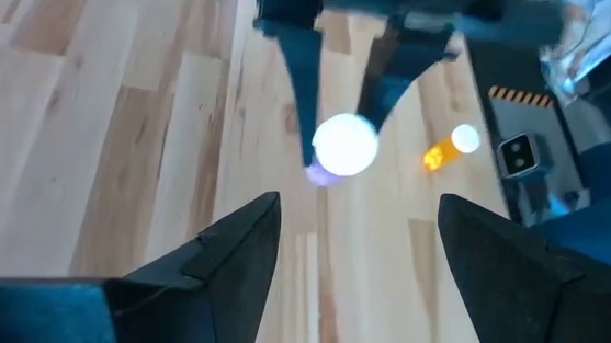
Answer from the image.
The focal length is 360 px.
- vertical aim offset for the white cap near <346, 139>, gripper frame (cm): up: 0.3
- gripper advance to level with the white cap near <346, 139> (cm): 5.9
